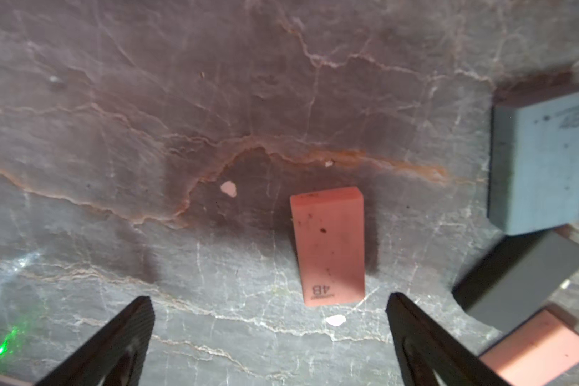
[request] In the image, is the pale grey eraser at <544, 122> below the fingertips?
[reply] No.
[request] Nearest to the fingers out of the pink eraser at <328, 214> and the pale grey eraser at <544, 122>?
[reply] The answer is the pink eraser.
